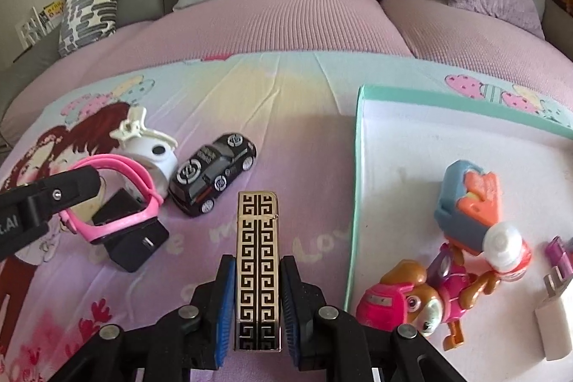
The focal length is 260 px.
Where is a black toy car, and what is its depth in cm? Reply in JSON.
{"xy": [214, 171], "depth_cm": 17.6}
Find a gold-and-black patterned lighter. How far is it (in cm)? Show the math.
Position in the image: (257, 269)
Endpoints: (236, 271), (278, 271)
Apparent size = 278 - 236 = 42 px
True size ~ 1.8 cm
Distance = focal length * true size / apparent size = 260 * 1.8 / 42 = 11.1 cm
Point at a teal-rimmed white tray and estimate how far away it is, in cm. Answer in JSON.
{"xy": [398, 192], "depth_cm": 15.4}
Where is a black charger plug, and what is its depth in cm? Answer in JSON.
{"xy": [133, 239], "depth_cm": 15.6}
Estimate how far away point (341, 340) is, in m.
0.063
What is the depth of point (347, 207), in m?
0.161
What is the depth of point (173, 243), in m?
0.175
